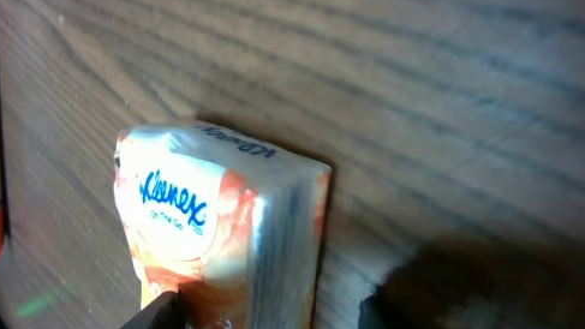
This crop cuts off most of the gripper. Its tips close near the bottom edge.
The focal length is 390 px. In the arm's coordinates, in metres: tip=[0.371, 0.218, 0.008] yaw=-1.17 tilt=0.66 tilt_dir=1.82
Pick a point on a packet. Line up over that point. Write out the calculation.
Packet: at (220, 196)
Spot straight below the gripper: (273, 314)
Error right in the image ≈ -0.006 m
Error up in the image ≈ 0.033 m
Image right, in the arm's axes = (cos(yaw), sin(yaw)) = (cos(-1.17), sin(-1.17)) = (0.390, -0.921)
Image up, in the arm's axes = (-sin(yaw), cos(yaw)) = (0.921, 0.390)
Move = error right × image right + error up × image up = -0.006 × (0.390, -0.921) + 0.033 × (0.921, 0.390) = (0.028, 0.018) m
New position = tip + move = (0.371, 0.218) + (0.028, 0.018) = (0.399, 0.236) m
Length of the move = √(0.028² + 0.018²) = 0.033 m
Lined up already (within 0.02 m)? 0.033 ≥ 0.02, so no
